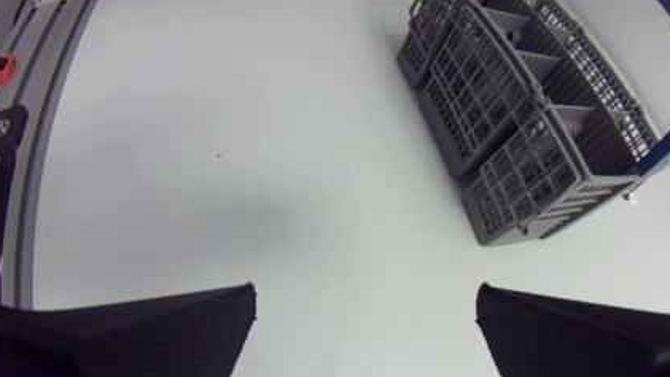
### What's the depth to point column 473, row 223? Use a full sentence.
From the lens, point column 473, row 223 is about 26.7 cm away.

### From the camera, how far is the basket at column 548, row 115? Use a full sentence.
The distance from the camera to the basket at column 548, row 115 is 19.0 cm.

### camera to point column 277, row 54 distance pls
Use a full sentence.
The camera is separated from point column 277, row 54 by 31.7 cm.

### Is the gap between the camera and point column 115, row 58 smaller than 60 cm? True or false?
true

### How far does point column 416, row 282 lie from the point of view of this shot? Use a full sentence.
The distance between the camera and point column 416, row 282 comes out to 23.9 cm.

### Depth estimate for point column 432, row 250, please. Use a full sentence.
From the look of it, point column 432, row 250 is 25.3 cm from the camera.

